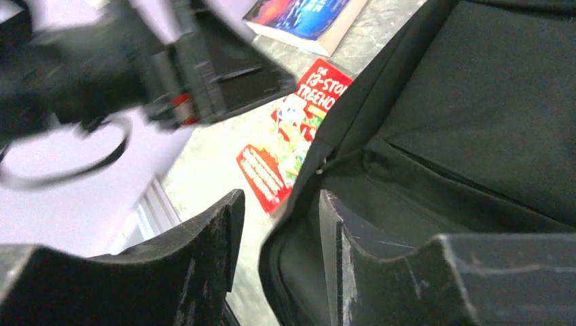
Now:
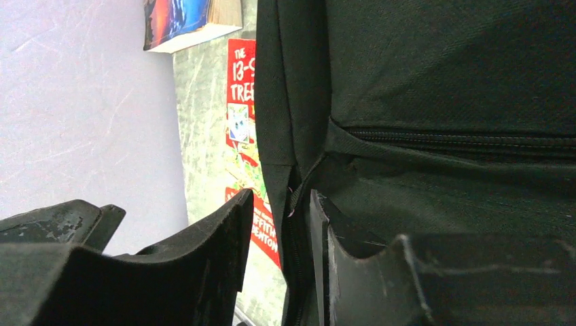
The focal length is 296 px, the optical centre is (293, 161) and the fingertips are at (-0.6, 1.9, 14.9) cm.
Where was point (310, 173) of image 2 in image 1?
[343, 157]
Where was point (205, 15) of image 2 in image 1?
[317, 36]
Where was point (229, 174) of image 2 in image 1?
[259, 136]
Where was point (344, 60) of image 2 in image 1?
[408, 104]
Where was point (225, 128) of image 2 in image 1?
[275, 106]
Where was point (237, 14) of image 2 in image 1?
[332, 48]
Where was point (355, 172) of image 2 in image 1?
[368, 169]
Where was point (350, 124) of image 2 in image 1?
[388, 141]
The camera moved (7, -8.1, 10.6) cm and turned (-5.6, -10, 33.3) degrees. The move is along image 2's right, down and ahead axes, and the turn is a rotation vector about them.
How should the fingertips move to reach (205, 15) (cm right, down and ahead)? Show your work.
In image 1: (317, 36)
Lens distortion: small
Corrected for the turn = (317, 36) rotated by (5.6, 10, -33.3) degrees = (283, -6)
Parallax in x = 283 - 205 = 78 px
Pixels from centre = 283 - 293 = -10 px
Depth = (focal length * move right - pixels from centre * move ahead) / parallax = (296 * 7 - (-10) * 10.6) / 78 = (2072 - (-106)) / 78 = 2178 / 78 = 27.9 cm
Right of the camera ~ -8.4 cm
Down from the camera ~ -13.9 cm
From the fingertips = (right, down, depth) - fingertips = (-8.4, -13.9, 27.9) - (-0.6, 1.9, 14.9) = (-7.8, -15.8, 13.0) cm
Between the fingers? no
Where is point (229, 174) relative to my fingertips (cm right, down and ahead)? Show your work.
In image 1: (259, 136)
Lens distortion: small
Corrected for the turn = (259, 136) rotated by (5.6, 10, -33.3) degrees = (292, 117)
Parallax in x = 292 - 229 = 63 px
Pixels from centre = 292 - 293 = -1 px
Depth = (focal length * move right - pixels from centre * move ahead) / parallax = (296 * 7 - (-1) * 10.6) / 63 = (2072 - (-10.6)) / 63 = 2082.6 / 63 = 33.1 cm
Right of the camera = (x - centre x) * depth / focal length = (229 - 293) * 33.1 / 296 = -7.2 cm
Down from the camera = (y - centre y) * depth / focal length = (174 - 161) * 33.1 / 296 = 1.5 cm
From the fingertips = (right, down, depth) - fingertips = (-7.2, 1.5, 33.1) - (-0.6, 1.9, 14.9) = (-6.6, -0.4, 18.2) cm
Between the fingers? no
